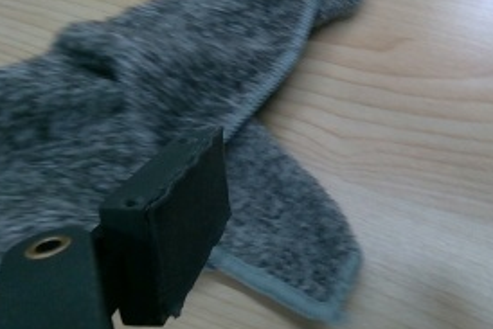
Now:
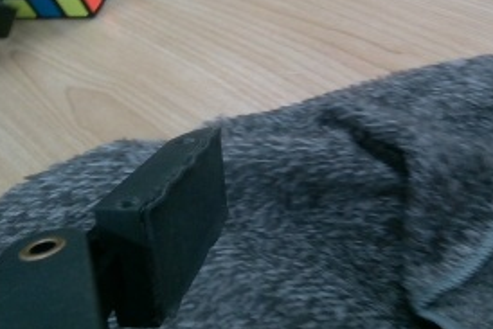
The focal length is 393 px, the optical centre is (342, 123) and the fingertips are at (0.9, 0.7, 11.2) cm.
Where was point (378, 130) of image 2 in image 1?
[89, 44]
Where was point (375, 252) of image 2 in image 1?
[123, 173]
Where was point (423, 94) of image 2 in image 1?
[173, 11]
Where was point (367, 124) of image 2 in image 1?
[81, 42]
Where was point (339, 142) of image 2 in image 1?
[43, 64]
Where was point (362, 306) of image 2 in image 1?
[84, 222]
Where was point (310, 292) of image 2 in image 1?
[26, 221]
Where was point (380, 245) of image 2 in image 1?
[128, 165]
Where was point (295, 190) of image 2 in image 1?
[10, 124]
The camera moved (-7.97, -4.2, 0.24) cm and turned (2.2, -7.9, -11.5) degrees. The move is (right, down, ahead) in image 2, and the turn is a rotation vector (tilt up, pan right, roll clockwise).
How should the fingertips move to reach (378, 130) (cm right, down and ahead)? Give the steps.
In image 1: (89, 44)
Lens distortion: small
Without the rotation = (89, 44) rotated by (-2.2, 7.9, 11.5) degrees = (178, 25)
Shift in x = 178 - 378 = -200 px
Pixels from centre = 178 - 342 = -164 px
Depth = (focal length · move right - pixels from centre · move ahead) / shift = (393 · (-7.97) - (-164) · 0.24) / (-200) = (-3132.21 - (-39.36)) / (-200) = -3092.85 / (-200) = 15.5 cm
Right of the camera = (x - centre x) · depth / focal length = (378 - 342) · 15.5 / 393 = 1.4 cm
Down from the camera = (y - centre y) · depth / focal length = (130 - 123) · 15.5 / 393 = 0.3 cm
From the fingertips = (right, down, depth) - fingertips = (1.4, 0.3, 15.5) - (0.9, 0.7, 11.2) = (0.5, -0.4, 4.3) cm
Would closing now pinch that exact spot? no
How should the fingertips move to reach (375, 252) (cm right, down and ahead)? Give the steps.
In image 1: (123, 173)
Lens distortion: small
Without the rotation = (123, 173) rotated by (-2.2, 7.9, 11.5) degrees = (182, 148)
Shift in x = 182 - 375 = -193 px
Pixels from centre = 182 - 342 = -160 px
Depth = (focal length · move right - pixels from centre · move ahead) / shift = (393 · (-7.97) - (-160) · 0.24) / (-193) = (-3132.21 - (-38.4)) / (-193) = -3093.81 / (-193) = 16.0 cm
Right of the camera = (x - centre x) · depth / focal length = (375 - 342) · 16.0 / 393 = 1.3 cm
Down from the camera = (y - centre y) · depth / focal length = (252 - 123) · 16.0 / 393 = 5.3 cm
From the fingertips = (right, down, depth) - fingertips = (1.3, 5.3, 16.0) - (0.9, 0.7, 11.2) = (0.4, 4.6, 4.8) cm
Would closing now pinch that exact spot? no
